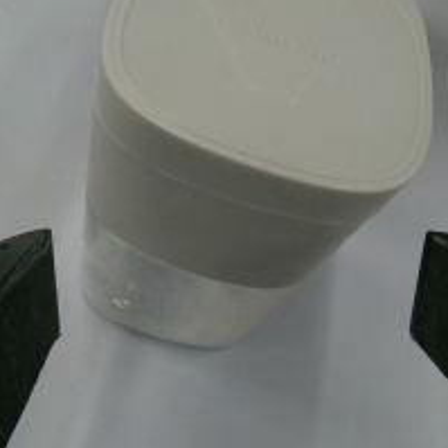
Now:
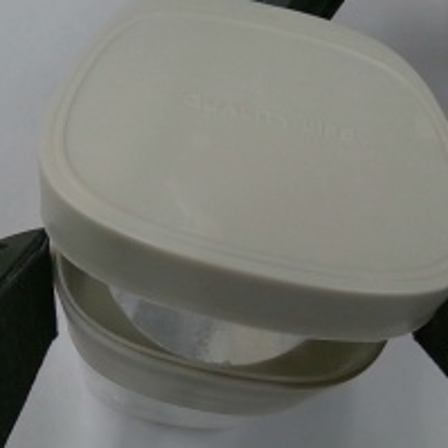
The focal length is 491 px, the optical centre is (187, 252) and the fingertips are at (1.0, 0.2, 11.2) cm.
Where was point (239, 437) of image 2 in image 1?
[224, 356]
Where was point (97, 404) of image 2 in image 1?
[90, 310]
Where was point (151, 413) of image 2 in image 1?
[144, 322]
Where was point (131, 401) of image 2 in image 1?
[126, 309]
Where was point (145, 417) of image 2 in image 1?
[136, 329]
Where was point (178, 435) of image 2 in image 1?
[166, 350]
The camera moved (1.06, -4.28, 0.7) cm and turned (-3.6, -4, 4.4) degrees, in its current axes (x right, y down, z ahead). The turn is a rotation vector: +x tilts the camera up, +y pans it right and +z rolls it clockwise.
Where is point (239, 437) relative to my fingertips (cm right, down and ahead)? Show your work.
In image 1: (224, 356)
Lens distortion: small
With the camera's turn undone = (224, 356) rotated by (3.6, 4, -4.4) degrees = (265, 320)
Parallax in y = 320 - 437 = -117 px
Pixels from centre = 320 - 252 = 68 px
Depth = (focal length · move down - pixels from centre · move ahead) / parallax = (491 · (-4.28) - 68 · 0.7) / (-117) = (-2101.48 - 47.6) / (-117) = -2149.08 / (-117) = 18.4 cm
Right of the camera = (x - centre x) · depth / focal length = (239 - 187) · 18.4 / 491 = 1.9 cm
Down from the camera = (y - centre y) · depth / focal length = (437 - 252) · 18.4 / 491 = 6.9 cm
Offset = (right, down, depth) - fingertips = (1.9, 6.9, 18.4) - (1.0, 0.2, 11.2) = (0.9, 6.7, 7.2) cm
Between the fingers? no
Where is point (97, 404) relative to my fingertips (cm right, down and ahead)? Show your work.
In image 1: (90, 310)
Lens distortion: small
With the camera's turn undone = (90, 310) rotated by (3.6, 4, -4.4) degrees = (129, 284)
Parallax in y = 284 - 404 = -120 px
Pixels from centre = 284 - 252 = 32 px
Depth = (focal length · move down - pixels from centre · move ahead) / parallax = (491 · (-4.28) - 32 · 0.7) / (-120) = (-2101.48 - 22.4) / (-120) = -2123.88 / (-120) = 17.7 cm
Right of the camera = (x - centre x) · depth / focal length = (97 - 187) · 17.7 / 491 = -3.2 cm
Down from the camera = (y - centre y) · depth / focal length = (404 - 252) · 17.7 / 491 = 5.5 cm
Offset = (right, down, depth) - fingertips = (-3.2, 5.5, 17.7) - (1.0, 0.2, 11.2) = (-4.2, 5.3, 6.5) cm
Between the fingers? no
